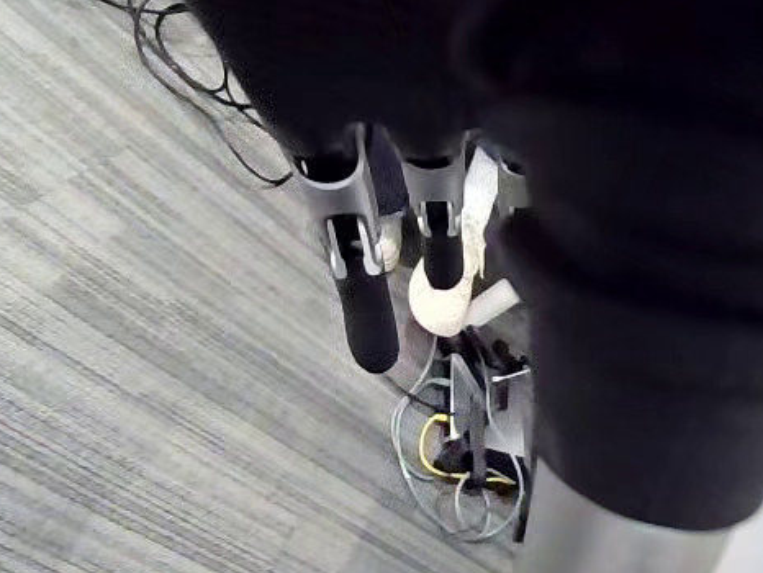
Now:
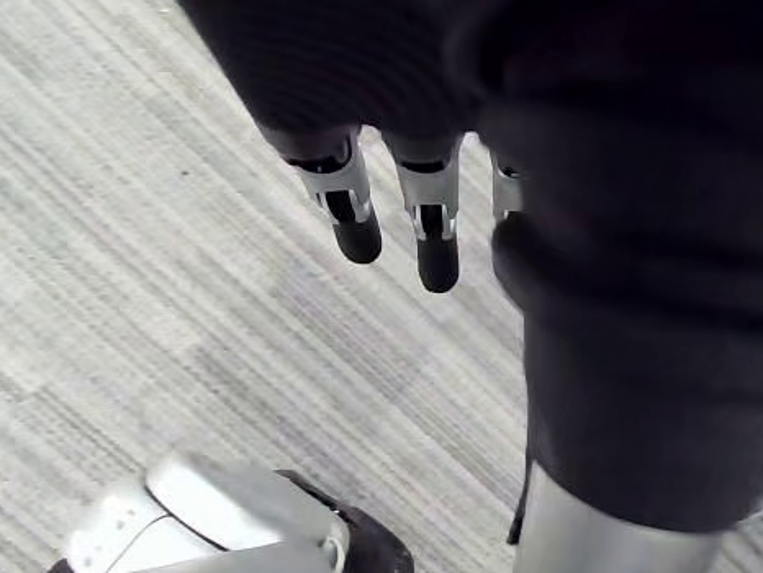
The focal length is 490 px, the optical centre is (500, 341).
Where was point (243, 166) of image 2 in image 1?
out of view
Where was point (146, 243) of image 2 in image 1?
out of view
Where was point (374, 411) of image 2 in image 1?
[48, 517]
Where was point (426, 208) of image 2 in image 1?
on the gripper
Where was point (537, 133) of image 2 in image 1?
on the gripper
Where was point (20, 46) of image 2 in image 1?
out of view
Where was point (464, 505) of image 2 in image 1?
out of view
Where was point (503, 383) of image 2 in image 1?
[229, 452]
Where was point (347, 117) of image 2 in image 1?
on the gripper
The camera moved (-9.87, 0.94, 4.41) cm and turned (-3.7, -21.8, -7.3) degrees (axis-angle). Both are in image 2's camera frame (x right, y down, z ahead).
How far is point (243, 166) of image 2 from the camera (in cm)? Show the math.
Match in image 1: out of view, so can't triangulate
Estimated depth ~ 58.4 cm
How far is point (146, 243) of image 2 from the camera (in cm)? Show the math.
Match in image 1: out of view, so can't triangulate
Estimated depth ~ 52.0 cm
